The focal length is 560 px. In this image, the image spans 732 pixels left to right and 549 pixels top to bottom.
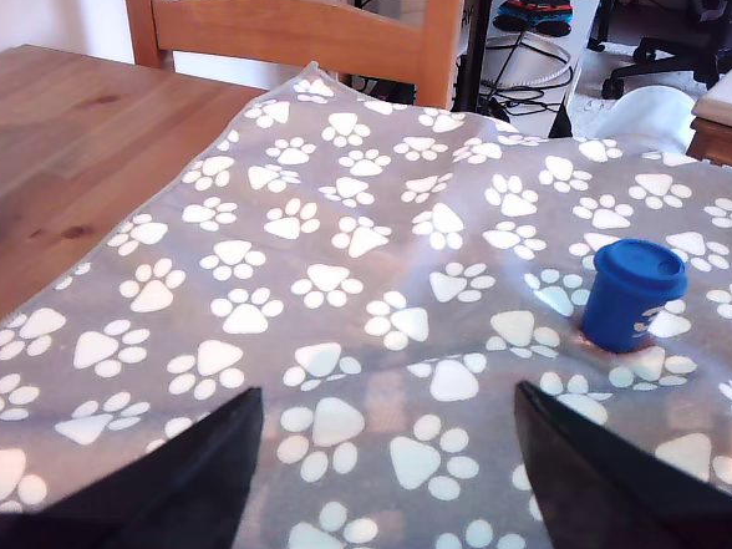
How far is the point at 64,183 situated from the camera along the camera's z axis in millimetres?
346

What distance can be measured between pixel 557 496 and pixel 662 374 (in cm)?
15.9

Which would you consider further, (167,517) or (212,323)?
(212,323)

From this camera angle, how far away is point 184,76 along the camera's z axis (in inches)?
18.18

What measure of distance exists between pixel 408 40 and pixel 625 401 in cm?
37.3

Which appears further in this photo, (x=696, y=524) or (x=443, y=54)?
(x=443, y=54)

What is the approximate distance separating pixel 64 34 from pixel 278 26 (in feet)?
0.711

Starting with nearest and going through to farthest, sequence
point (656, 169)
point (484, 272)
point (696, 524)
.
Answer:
point (696, 524) → point (484, 272) → point (656, 169)

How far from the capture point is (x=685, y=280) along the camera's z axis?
0.229 m

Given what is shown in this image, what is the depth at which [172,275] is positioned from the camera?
28.3 cm

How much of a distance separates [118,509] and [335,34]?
493mm

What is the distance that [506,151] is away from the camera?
1.162 ft

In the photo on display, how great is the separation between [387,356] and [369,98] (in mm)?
239

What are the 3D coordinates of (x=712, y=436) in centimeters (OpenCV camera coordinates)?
(12.8, 6.0, 21.2)

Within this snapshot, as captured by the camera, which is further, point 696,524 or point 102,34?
point 102,34

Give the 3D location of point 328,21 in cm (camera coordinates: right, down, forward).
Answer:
(-3.4, -22.5, 50.3)

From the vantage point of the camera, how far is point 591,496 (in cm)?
9.4

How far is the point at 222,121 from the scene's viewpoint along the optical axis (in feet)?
1.334

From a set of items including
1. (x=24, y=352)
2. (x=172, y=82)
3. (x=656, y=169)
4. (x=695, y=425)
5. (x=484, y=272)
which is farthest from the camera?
(x=172, y=82)

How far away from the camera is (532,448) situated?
0.390 ft

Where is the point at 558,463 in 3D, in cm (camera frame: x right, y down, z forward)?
(3.6, 3.5, 10.6)

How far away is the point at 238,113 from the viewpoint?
416 millimetres

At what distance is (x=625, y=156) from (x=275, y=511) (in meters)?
0.307
